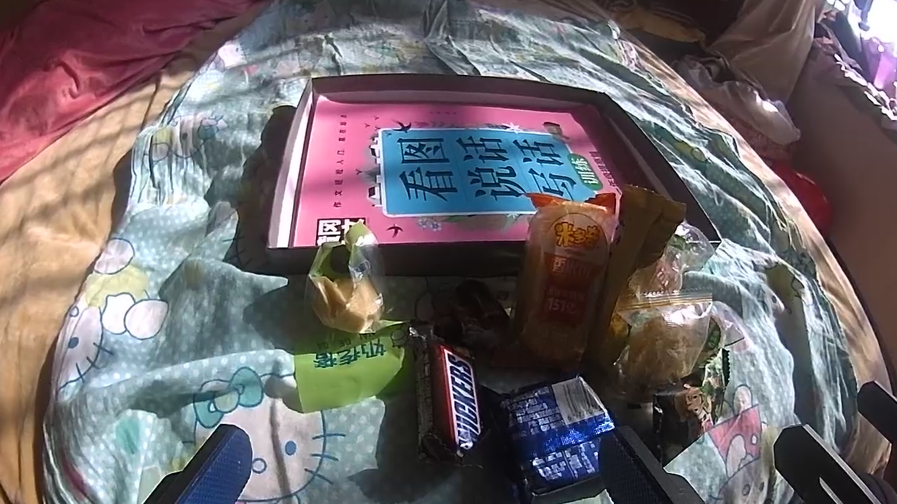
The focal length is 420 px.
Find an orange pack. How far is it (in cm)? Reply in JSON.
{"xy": [561, 280], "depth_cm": 20.3}
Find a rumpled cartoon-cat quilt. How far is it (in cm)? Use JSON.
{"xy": [317, 453], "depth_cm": 18.5}
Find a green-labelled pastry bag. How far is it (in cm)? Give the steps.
Pixel: (348, 293)
Edges: (330, 242), (359, 400)
Size in pixels = sqrt((359 - 330)^2 + (400 - 242)^2) = 161 px
Physical size ≈ 7.9 cm
Distance = focal length * physical size / size in pixels = 420 * 7.9 / 161 = 20.6 cm
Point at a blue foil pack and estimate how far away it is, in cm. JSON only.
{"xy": [554, 438], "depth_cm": 18.1}
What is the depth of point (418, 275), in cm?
23.5
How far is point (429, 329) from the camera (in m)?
0.22
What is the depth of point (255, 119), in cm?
32.2
